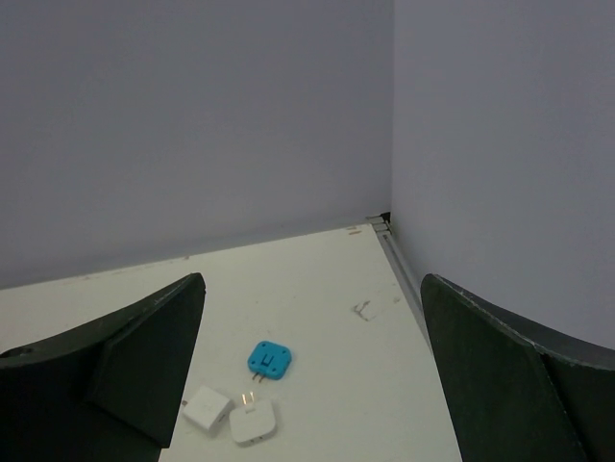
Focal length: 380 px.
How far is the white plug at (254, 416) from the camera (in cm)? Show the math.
Real size ≈ 6.4 cm
Endpoints: (230, 422), (273, 413)
Size in pixels = √((273 - 230)² + (422 - 413)²) = 44 px
Distance from the camera = focal length · real size / size in pixels = 380 · 6.4 / 44 = 55.3 cm
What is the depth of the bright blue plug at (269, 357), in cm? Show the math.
Real size ≈ 5.7 cm
Endpoints: (263, 376), (275, 343)
Size in pixels = √((275 - 263)² + (376 - 343)²) = 35 px
Distance from the camera = focal length · real size / size in pixels = 380 · 5.7 / 35 = 61.9 cm
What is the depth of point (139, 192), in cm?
81.7
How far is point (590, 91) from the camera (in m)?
0.312
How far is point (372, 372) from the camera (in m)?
0.608
